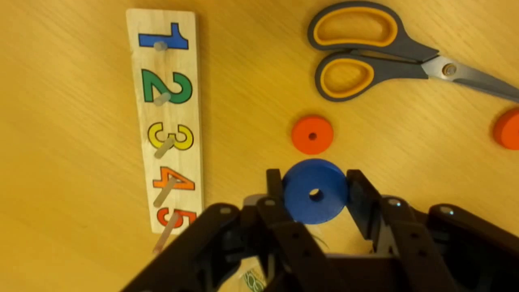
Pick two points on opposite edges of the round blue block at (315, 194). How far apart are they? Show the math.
Actual size ≈ 3.5 cm
Endpoints: (313, 159), (318, 223)
Size in pixels = √((318 − 313)² + (223 − 159)²) = 64 px
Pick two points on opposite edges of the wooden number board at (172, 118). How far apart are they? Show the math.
Actual size ≈ 5.3 cm
Endpoints: (139, 122), (199, 116)
Size in pixels = √((199 − 139)² + (122 − 116)²) = 60 px
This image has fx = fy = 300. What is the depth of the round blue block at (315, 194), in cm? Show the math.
Depth = focal length × actual size / size in pixels = 300 × 3.5 / 64 = 16.4 cm
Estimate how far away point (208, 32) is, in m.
0.24
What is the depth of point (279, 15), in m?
0.23
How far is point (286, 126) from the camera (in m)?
0.27
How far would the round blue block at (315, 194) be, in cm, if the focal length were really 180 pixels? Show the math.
Depth = focal length × actual size / size in pixels = 180 × 3.5 / 64 = 9.8 cm
